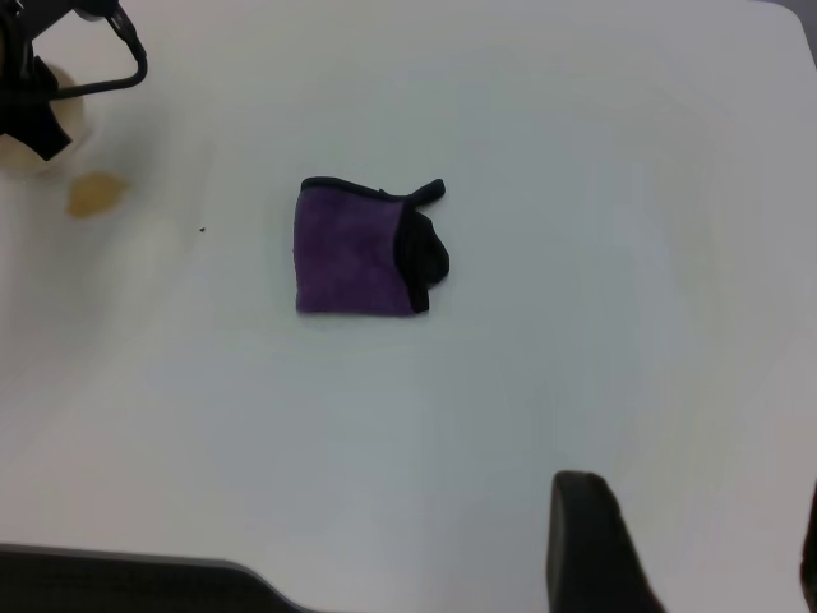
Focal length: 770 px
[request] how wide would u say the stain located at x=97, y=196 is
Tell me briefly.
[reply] To grasp the stain located at x=97, y=196, the gripper must open about 1.7 inches.
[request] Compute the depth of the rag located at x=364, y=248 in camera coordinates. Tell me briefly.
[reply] The z-distance from the camera to the rag located at x=364, y=248 is 22.4 inches.
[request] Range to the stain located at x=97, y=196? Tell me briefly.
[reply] Looking through the camera, the stain located at x=97, y=196 is about 23.8 inches away.
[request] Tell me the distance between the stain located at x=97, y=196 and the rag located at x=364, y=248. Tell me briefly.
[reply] The distance from the stain located at x=97, y=196 to the rag located at x=364, y=248 is 8.5 inches.
